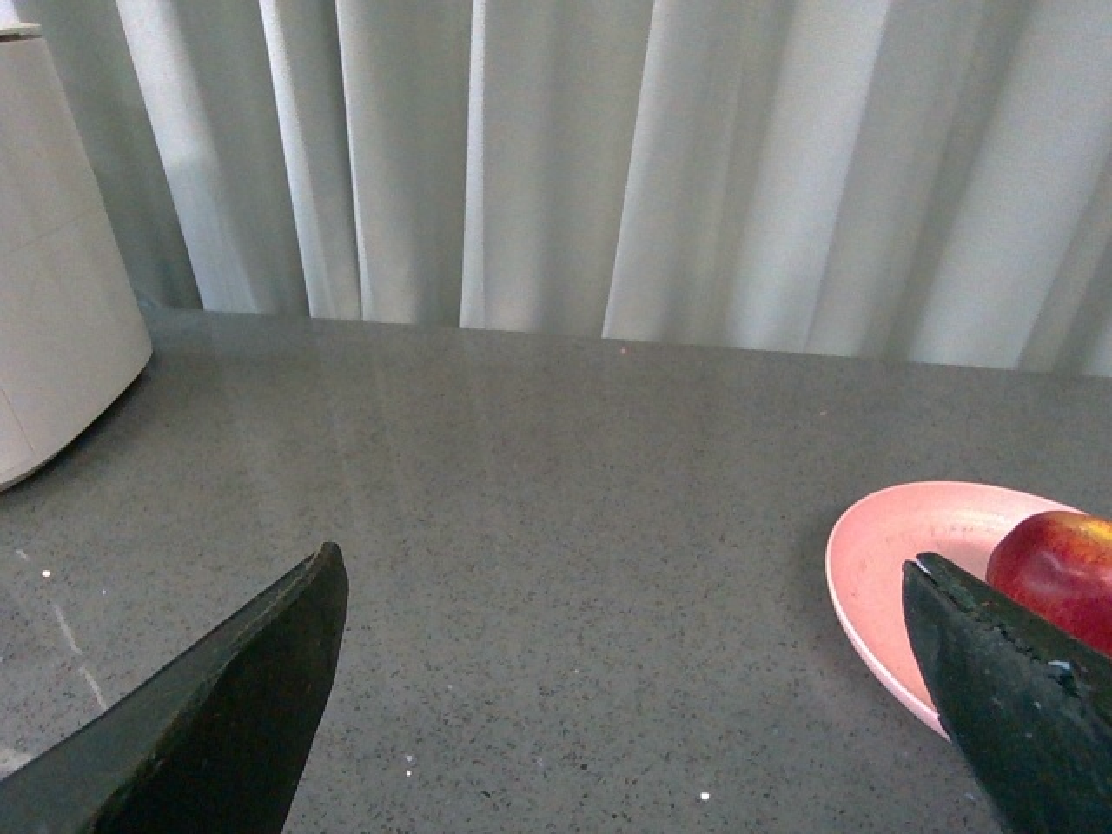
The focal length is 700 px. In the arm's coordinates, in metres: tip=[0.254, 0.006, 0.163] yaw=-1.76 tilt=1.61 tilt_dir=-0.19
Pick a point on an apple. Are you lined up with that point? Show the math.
Apple: pixel (1052, 563)
Where the gripper would land, going straight down: below the image
Error right in the image ≈ 0.255 m
Error up in the image ≈ 0.203 m
Image right, in the arm's axes = (cos(yaw), sin(yaw)) = (cos(-1.76), sin(-1.76)) = (-0.188, -0.982)
Image up, in the arm's axes = (-sin(yaw), cos(yaw)) = (0.982, -0.188)
Move = error right × image right + error up × image up = 0.255 × (-0.188, -0.982) + 0.203 × (0.982, -0.188) = (0.151, -0.289) m
New position = tip + move = (0.254, 0.006) + (0.151, -0.289) = (0.405, -0.283) m
Length of the move = √(0.151² + (-0.289)²) = 0.326 m
Lined up (within 0.02 m)? 0.326 ≥ 0.02, so no
